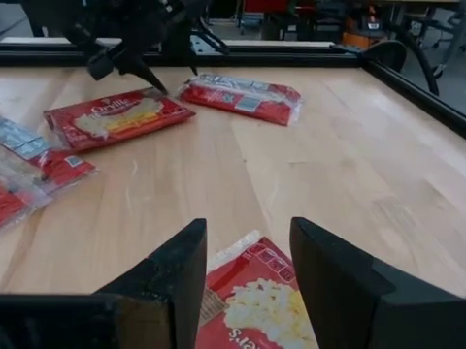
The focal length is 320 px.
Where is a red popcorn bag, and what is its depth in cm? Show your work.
Pixel: (93, 124)
Edges: (54, 133), (178, 104)
Apparent size = √((178 - 54)² + (133 - 104)²) = 127 px
True size ≈ 14.9 cm
Distance from the camera = focal length × true size / apparent size = 320 × 14.9 / 127 = 37.5 cm
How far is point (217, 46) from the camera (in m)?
0.569
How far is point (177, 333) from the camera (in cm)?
6.4
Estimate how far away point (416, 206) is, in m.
0.288
